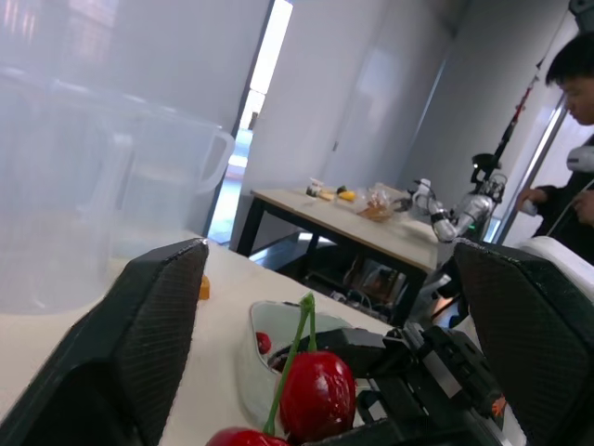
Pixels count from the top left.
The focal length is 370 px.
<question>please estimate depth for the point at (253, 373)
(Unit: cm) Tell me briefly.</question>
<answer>Depth: 37.4cm.</answer>
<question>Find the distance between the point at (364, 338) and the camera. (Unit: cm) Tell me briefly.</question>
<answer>Around 16.7cm.</answer>
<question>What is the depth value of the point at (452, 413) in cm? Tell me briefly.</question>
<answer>The point at (452, 413) sits about 14.1cm away.</answer>
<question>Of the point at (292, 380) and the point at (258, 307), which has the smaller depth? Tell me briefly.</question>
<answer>That's the point at (292, 380).</answer>
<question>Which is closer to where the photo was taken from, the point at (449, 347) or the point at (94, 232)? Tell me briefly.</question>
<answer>That's the point at (449, 347).</answer>
